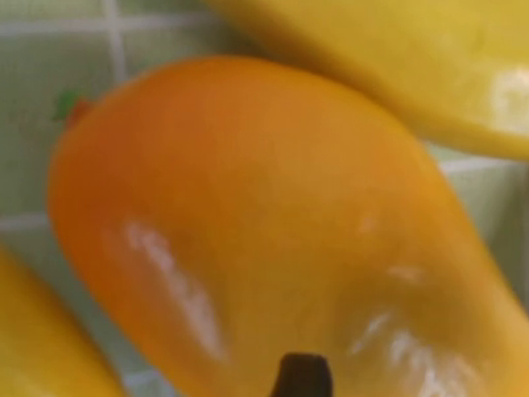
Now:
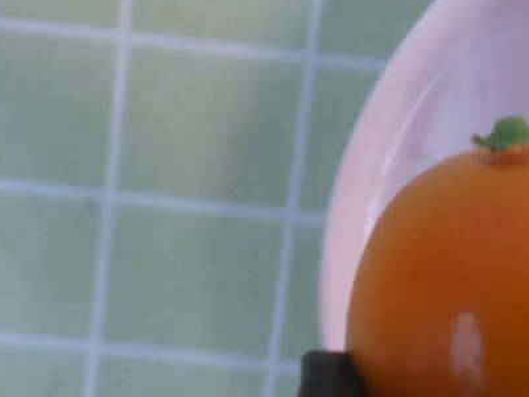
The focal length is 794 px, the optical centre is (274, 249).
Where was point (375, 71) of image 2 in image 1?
out of view
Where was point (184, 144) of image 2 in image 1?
out of view
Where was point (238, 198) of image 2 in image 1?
out of view
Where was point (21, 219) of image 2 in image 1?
out of view
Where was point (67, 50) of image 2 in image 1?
out of view
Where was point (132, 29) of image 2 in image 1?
out of view
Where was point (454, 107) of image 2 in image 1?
out of view
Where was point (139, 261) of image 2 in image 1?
out of view
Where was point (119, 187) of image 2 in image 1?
out of view
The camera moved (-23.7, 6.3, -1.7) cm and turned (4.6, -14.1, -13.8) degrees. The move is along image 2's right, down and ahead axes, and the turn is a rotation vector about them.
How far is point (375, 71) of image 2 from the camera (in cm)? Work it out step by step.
In image 1: out of view, so can't triangulate
Depth ≈ 20.3 cm
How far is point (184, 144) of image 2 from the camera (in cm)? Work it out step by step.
In image 1: out of view, so can't triangulate
Depth ≈ 20.6 cm
